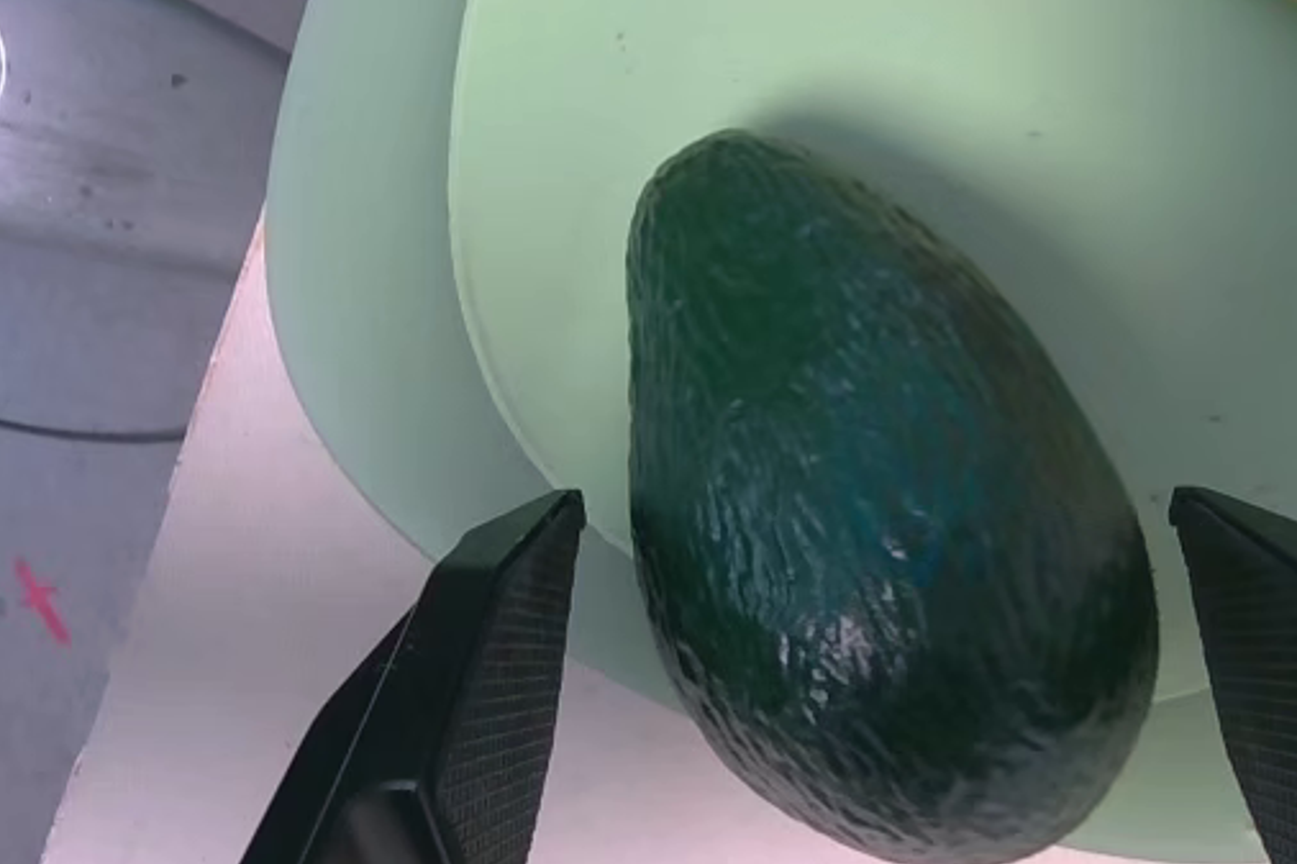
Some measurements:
**Measure the width of the avocado @ (893, 552) from the image. A rough figure will do.**
~2 in

**From end to end, how long is the avocado @ (893, 552)? A rough figure will do.**
~3 in

**Depth to the avocado @ (893, 552), please. A rough figure will do.**
~4 in

